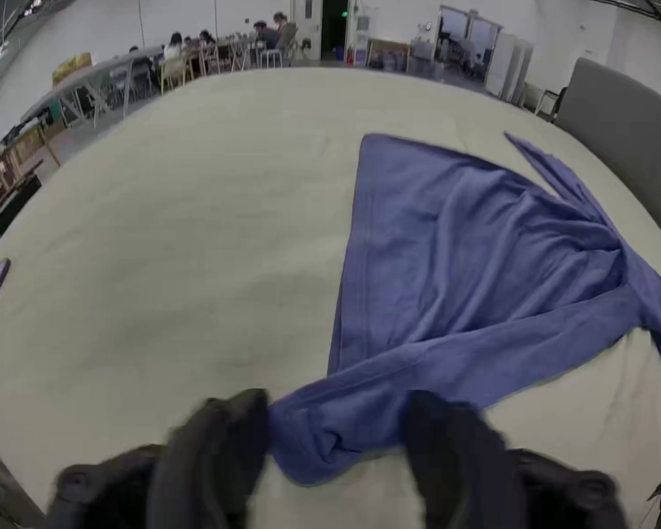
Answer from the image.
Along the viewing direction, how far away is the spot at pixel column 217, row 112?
18.0 in
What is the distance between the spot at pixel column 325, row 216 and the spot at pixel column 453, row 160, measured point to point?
7.8 in
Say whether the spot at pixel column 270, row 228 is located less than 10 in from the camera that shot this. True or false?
true
